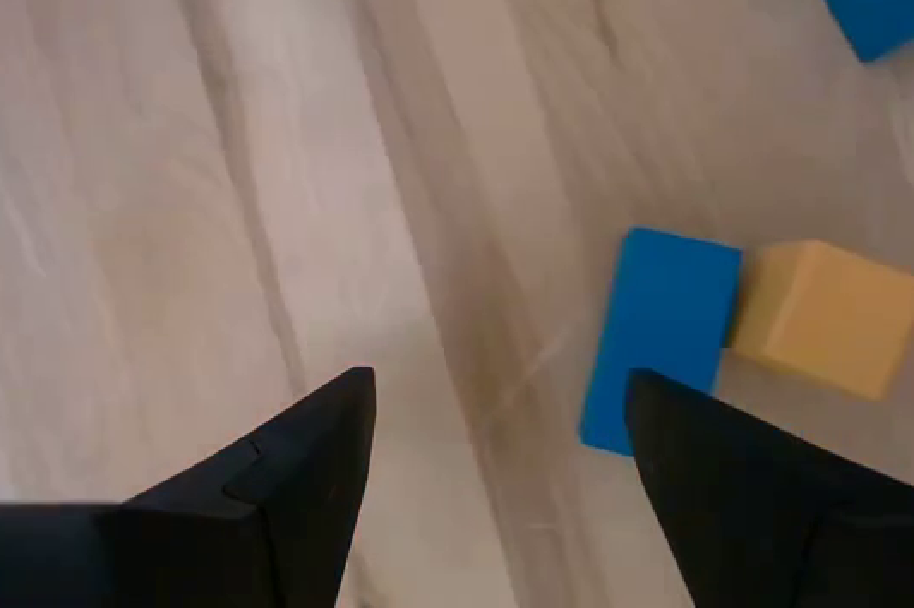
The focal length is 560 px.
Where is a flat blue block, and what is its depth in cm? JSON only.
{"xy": [657, 339], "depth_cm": 14.6}
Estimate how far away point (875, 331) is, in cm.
12.8
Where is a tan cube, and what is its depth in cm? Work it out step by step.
Pixel: (830, 315)
Edge pixels: (805, 378), (847, 250)
Span in pixels = √((847 - 805)² + (378 - 250)²) = 135 px
True span ≈ 3.1 cm
Distance from the camera = focal length × true span / span in pixels = 560 × 3.1 / 135 = 12.9 cm
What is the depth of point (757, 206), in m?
0.157
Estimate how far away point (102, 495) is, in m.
0.168
